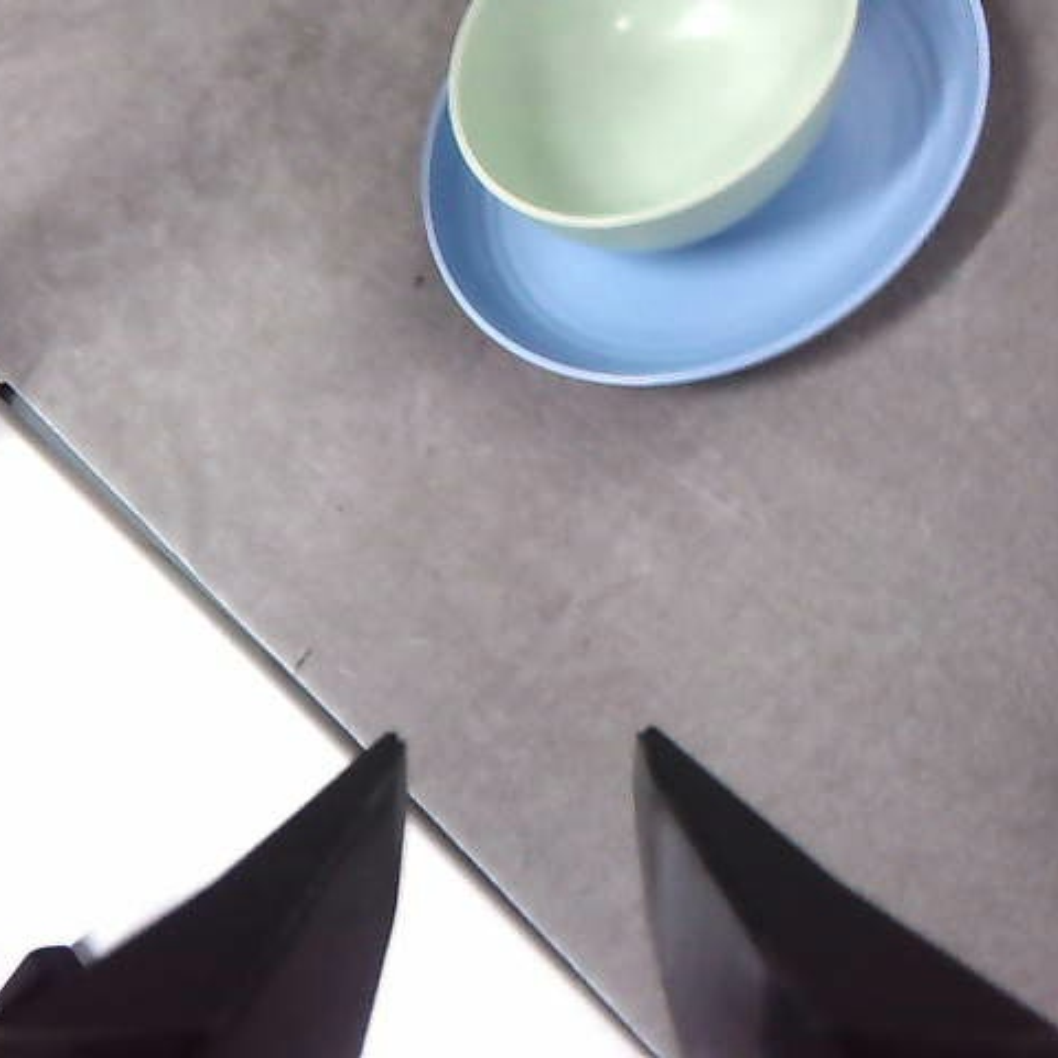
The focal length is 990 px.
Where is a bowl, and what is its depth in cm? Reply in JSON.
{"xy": [633, 122], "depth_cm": 38.6}
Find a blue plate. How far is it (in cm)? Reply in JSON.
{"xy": [691, 314], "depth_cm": 35.5}
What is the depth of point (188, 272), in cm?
46.0
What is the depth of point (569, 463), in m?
0.36
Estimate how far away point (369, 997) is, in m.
0.10
